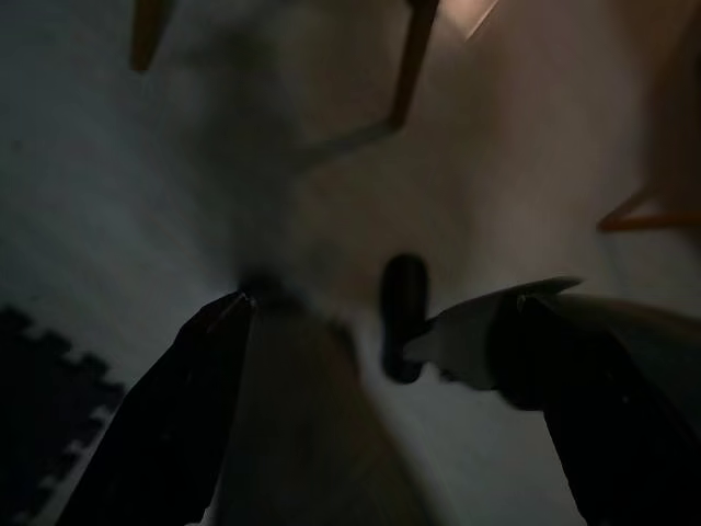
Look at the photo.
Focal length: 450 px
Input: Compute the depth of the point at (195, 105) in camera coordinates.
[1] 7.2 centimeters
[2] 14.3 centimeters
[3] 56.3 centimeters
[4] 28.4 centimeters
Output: [3] 56.3 centimeters
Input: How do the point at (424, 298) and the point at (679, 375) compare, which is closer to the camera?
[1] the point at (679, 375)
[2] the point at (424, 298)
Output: [1] the point at (679, 375)
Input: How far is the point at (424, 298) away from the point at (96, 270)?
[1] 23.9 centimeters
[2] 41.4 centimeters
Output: [2] 41.4 centimeters
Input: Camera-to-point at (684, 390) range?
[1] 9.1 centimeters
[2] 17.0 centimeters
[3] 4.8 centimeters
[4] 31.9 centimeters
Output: [1] 9.1 centimeters
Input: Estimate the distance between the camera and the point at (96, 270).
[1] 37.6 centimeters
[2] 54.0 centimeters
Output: [2] 54.0 centimeters
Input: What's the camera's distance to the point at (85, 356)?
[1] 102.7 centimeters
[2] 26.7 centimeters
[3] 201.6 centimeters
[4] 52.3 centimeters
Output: [4] 52.3 centimeters
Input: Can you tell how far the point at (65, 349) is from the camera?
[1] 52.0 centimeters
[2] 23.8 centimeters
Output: [1] 52.0 centimeters
